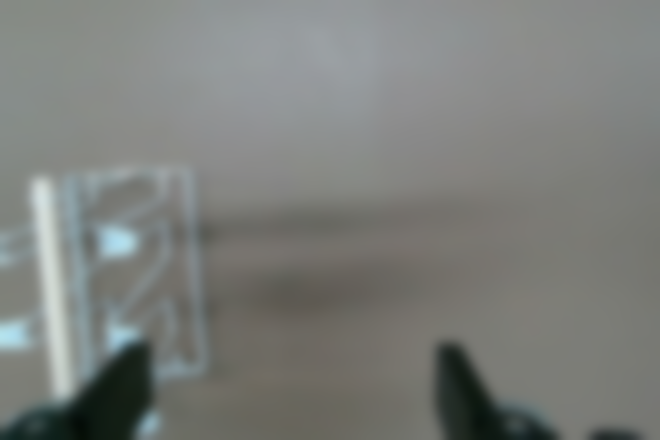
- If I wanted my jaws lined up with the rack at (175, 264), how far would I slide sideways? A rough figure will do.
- For the rack at (175, 264): 0.16 metres left.
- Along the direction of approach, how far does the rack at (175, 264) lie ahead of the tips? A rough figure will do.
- Roughly 0.36 metres.
